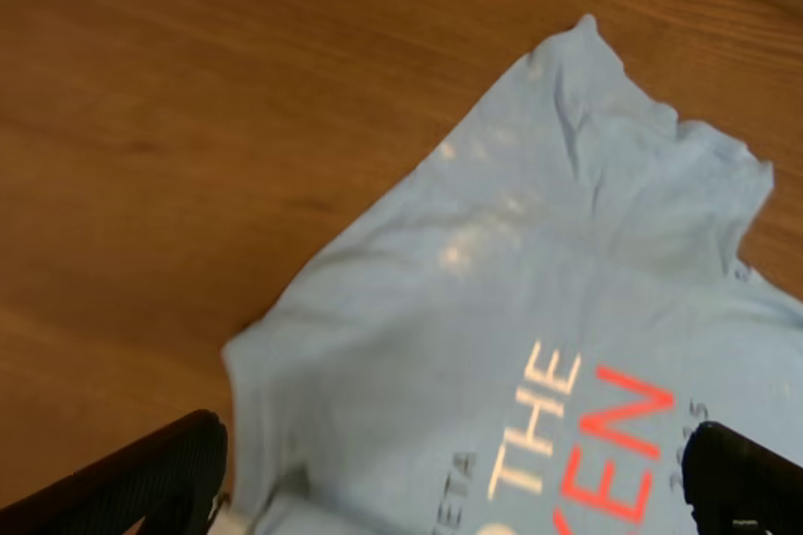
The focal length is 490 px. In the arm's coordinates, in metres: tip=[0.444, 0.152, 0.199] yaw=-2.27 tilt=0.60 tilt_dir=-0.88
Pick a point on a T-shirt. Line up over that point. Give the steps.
T-shirt: at (484, 367)
Where the gripper would land: (415, 366)
Offset right in the picture ≈ 0.043 m
Offset up in the picture ≈ -0.002 m
Picture right, in the arm's axes = (cos(yaw), sin(yaw)) = (cos(-2.27), sin(-2.27)) = (-0.644, -0.765)
Picture up, in the arm's axes = (-sin(yaw), cos(yaw)) = (0.765, -0.644)
Move = offset right × picture right + offset up × picture up = 0.043 × (-0.644, -0.765) + (-0.002) × (0.765, -0.644) = (-0.029, -0.032) m
New position = tip + move = (0.444, 0.152) + (-0.029, -0.032) = (0.415, 0.120) m
Distance to move = √((-0.029)² + (-0.032)²) = 0.043 m
Lined up already (within 0.02 m)? 0.043 ≥ 0.02, so no
